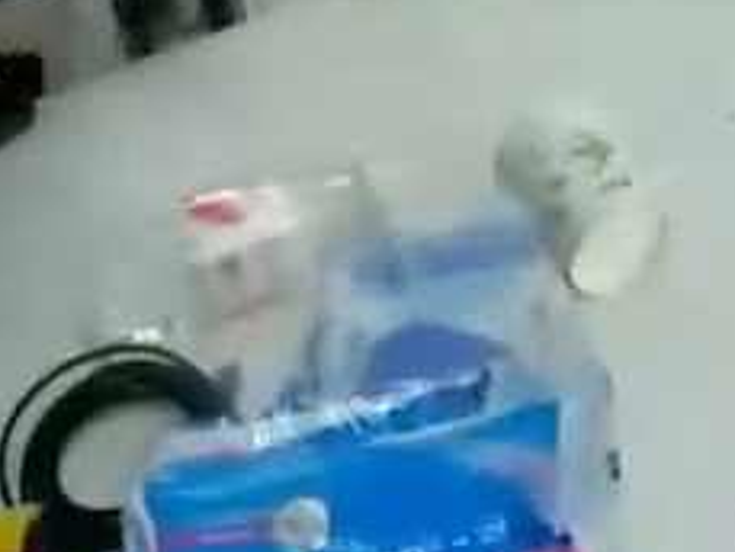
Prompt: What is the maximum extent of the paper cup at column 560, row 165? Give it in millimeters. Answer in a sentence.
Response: Judging from the image, the paper cup at column 560, row 165 is about 93 mm long.

